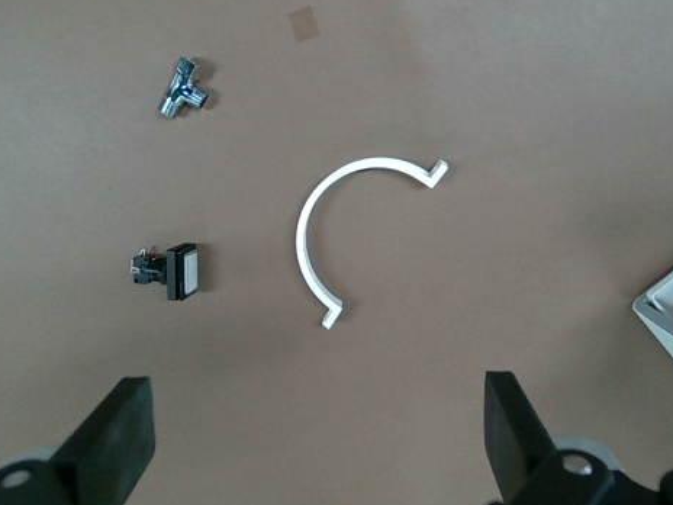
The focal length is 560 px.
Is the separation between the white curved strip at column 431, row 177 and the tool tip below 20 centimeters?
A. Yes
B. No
B.

